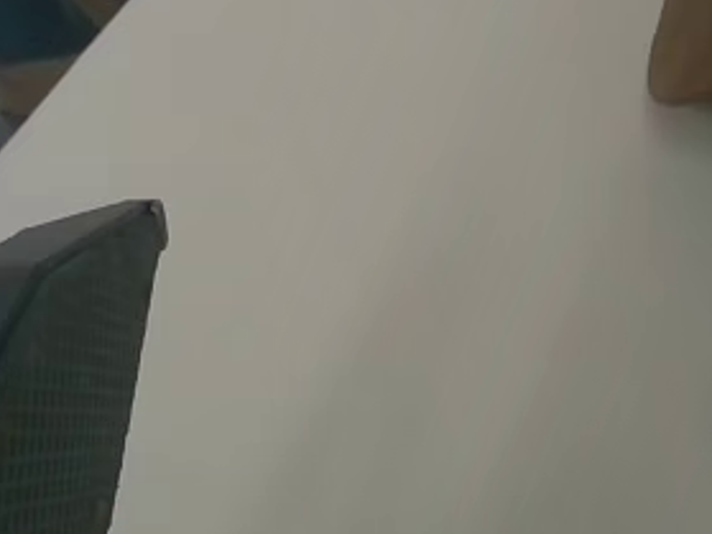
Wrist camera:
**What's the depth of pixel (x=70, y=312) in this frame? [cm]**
8.0 cm.

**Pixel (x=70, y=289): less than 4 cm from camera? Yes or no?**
No.

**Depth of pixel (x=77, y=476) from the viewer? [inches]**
3.2 in.

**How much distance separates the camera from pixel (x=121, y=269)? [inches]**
3.7 in.

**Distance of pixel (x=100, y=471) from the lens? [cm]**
8.7 cm.

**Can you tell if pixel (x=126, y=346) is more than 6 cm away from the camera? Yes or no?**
Yes.

